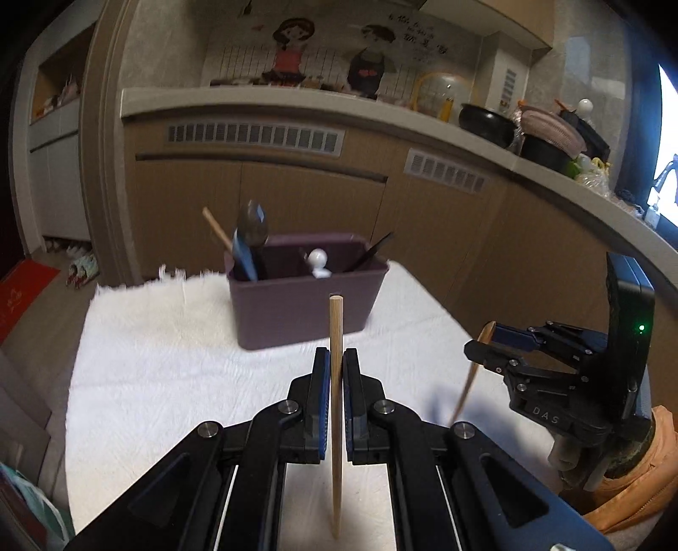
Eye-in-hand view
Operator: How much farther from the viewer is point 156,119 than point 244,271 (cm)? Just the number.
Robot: 29.9
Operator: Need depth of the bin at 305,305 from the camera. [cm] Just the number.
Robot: 28.7
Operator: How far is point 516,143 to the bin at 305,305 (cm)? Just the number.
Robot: 98.1
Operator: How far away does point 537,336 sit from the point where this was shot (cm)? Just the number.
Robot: 17.7
